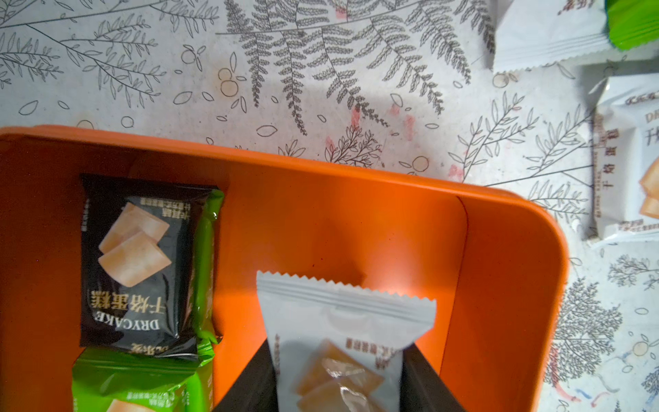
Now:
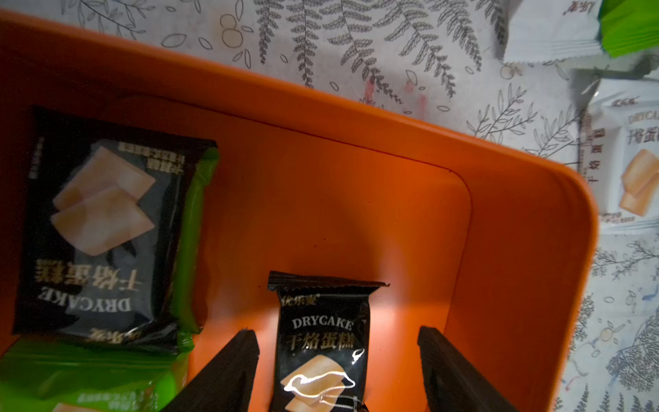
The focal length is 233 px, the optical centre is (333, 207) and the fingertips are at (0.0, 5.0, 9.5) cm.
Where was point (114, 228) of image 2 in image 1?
[142, 265]
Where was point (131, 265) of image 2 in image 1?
[157, 293]
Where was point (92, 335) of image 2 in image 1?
[133, 348]
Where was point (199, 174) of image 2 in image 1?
[207, 211]
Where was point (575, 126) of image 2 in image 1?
[586, 127]
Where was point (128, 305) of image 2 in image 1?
[157, 325]
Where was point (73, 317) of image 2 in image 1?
[119, 334]
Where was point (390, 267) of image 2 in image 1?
[387, 279]
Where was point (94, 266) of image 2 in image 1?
[131, 295]
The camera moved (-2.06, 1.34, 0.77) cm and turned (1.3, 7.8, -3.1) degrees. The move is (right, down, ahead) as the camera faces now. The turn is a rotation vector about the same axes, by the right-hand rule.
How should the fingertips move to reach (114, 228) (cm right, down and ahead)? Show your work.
In image 1: (142, 265)
Lens distortion: small
Corrected for the turn = (142, 265) rotated by (-1.3, -7.8, 3.1) degrees = (77, 266)
Shift in y = 266 - 228 = 38 px
Pixels from centre = 266 - 207 = 59 px
Depth = (focal length × move down - pixels from centre × move ahead) / shift = (233 × 1.34 - 59 × 0.77) / 38 = (312.22 - 45.43) / 38 = 266.79 / 38 = 7.0 cm
Right of the camera = (x - centre x) × depth / focal length = (114 - 333) × 7.0 / 233 = -6.6 cm
Down from the camera = (y - centre y) × depth / focal length = (228 - 207) × 7.0 / 233 = 0.6 cm
From the fingertips = (right, down, depth) - fingertips = (-6.6, 0.6, 7.0) - (0.0, 5.0, 9.5) = (-6.6, -4.4, -2.5) cm
Would closing now pinch that exact spot? no
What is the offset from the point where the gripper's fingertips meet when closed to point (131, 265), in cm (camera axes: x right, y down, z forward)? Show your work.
In image 1: (157, 293)
Lens distortion: small
Corrected for the turn = (157, 293) rotated by (-1.3, -7.8, 3.1) degrees = (94, 299)
Shift in x = 94 - 131 = -37 px
Pixels from centre = 94 - 333 = -239 px
Depth = (focal length × move right - pixels from centre × move ahead) / shift = (233 × (-2.06) - (-239) × 0.77) / (-37) = (-479.98 - (-184.03)) / (-37) = -295.95 / (-37) = 8.0 cm
Right of the camera = (x - centre x) × depth / focal length = (131 - 333) × 8.0 / 233 = -6.9 cm
Down from the camera = (y - centre y) × depth / focal length = (265 - 207) × 8.0 / 233 = 2.0 cm
From the fingertips = (right, down, depth) - fingertips = (-6.9, 2.0, 8.0) - (0.0, 5.0, 9.5) = (-6.9, -3.0, -1.5) cm
Would closing now pinch that exact spot? no
